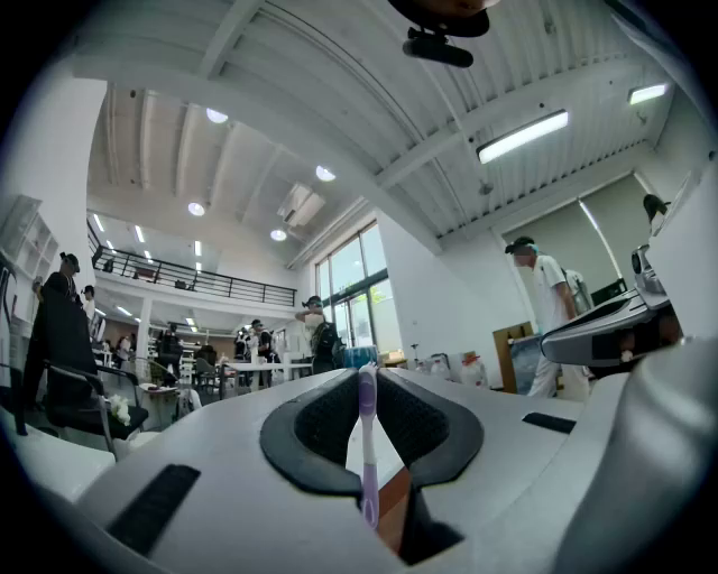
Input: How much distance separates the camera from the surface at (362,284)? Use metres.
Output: 4.611 m.
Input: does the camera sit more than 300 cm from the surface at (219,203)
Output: Yes.
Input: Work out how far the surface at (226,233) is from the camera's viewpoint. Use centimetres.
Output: 506.6 cm.
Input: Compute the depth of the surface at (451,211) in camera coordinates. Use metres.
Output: 2.370 m.
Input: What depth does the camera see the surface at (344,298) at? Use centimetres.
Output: 504.8 cm.
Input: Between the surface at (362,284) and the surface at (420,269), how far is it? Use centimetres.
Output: 175.0 cm.
